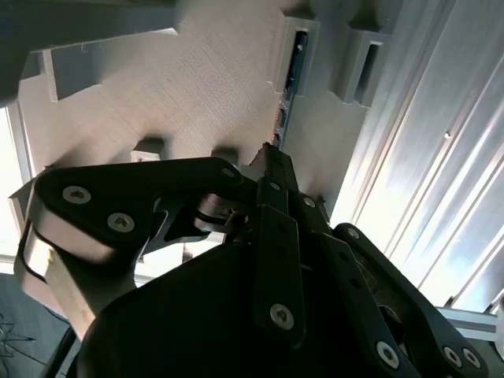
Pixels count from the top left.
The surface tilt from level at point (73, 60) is 89 deg.
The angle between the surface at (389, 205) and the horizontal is 0 deg.
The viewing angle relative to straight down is 30 deg.
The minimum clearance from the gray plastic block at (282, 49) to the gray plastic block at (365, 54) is 1.9 cm.
